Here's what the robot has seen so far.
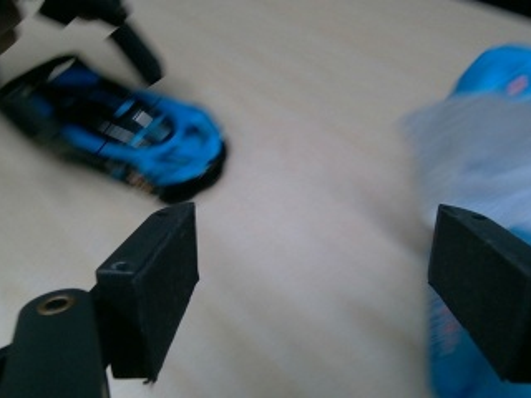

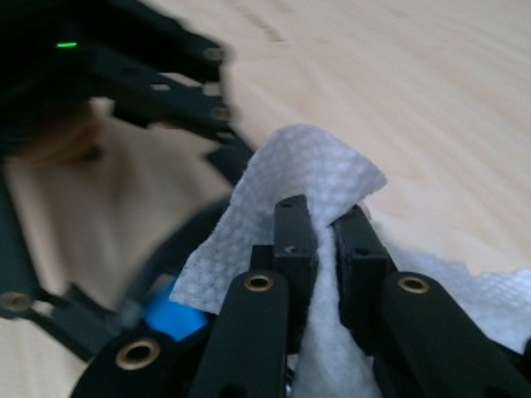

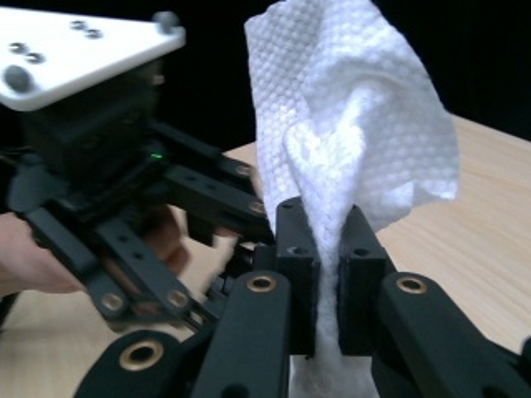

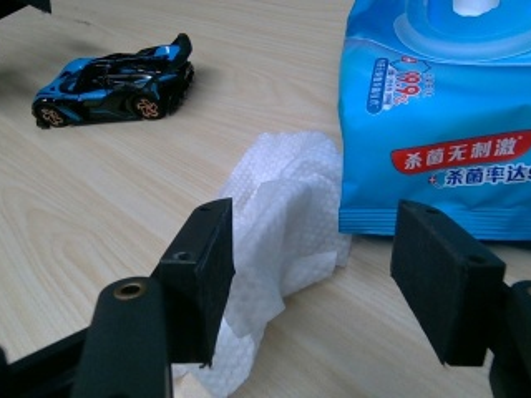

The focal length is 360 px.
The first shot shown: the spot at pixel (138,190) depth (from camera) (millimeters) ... 231
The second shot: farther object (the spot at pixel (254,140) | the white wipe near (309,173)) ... spot at pixel (254,140)
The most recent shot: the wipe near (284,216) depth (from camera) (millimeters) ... 133
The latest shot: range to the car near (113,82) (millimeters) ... 279
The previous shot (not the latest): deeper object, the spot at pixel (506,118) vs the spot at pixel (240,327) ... spot at pixel (506,118)
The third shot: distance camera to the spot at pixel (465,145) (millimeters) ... 450
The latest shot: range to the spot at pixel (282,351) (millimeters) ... 149
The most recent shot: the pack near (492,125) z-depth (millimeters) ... 130
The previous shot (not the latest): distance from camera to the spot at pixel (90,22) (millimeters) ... 142
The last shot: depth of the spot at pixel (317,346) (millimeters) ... 147
